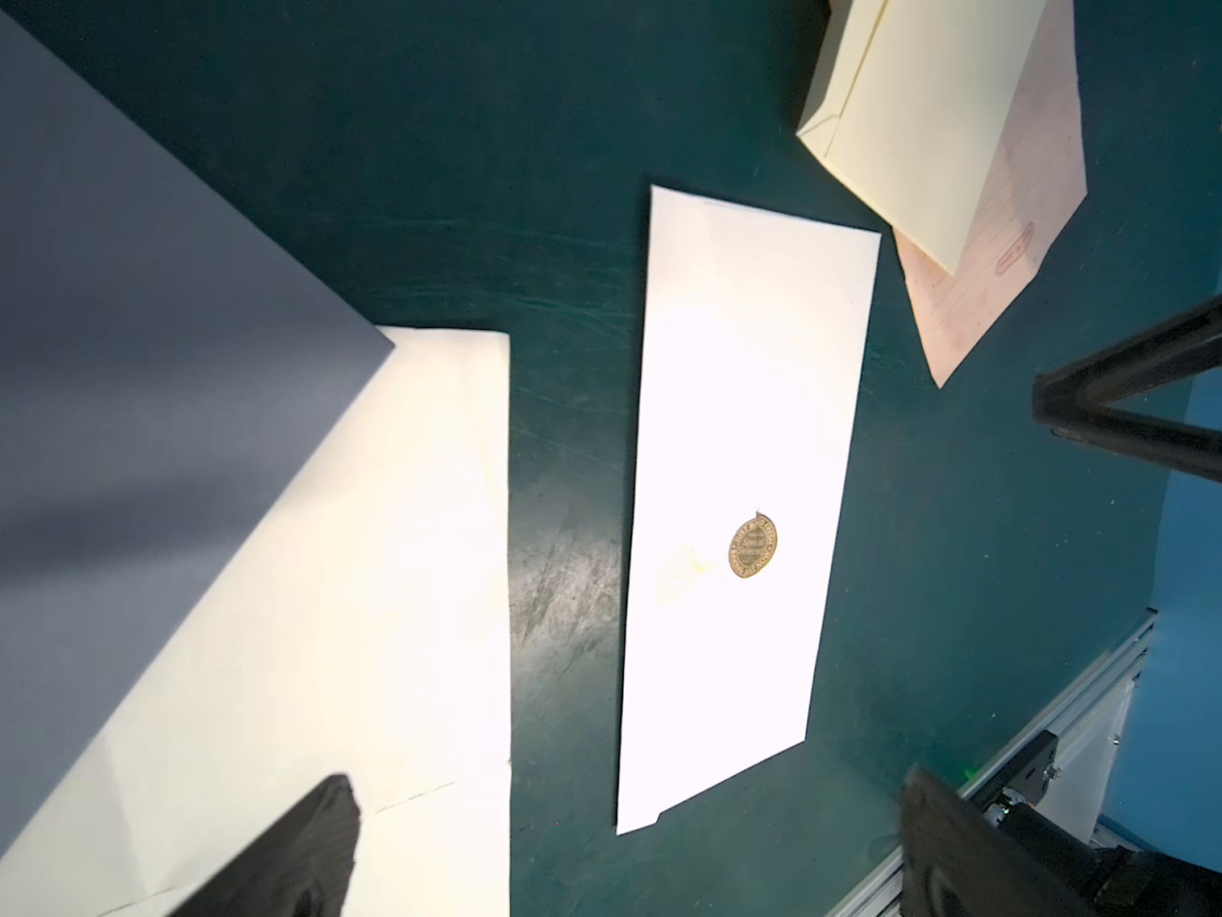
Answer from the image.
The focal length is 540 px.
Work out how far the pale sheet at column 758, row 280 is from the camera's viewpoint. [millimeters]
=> 184
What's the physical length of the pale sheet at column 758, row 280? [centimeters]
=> 22
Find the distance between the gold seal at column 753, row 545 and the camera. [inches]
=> 8
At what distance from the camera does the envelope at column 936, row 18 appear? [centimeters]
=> 19
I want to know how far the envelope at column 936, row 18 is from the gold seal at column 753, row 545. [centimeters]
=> 19
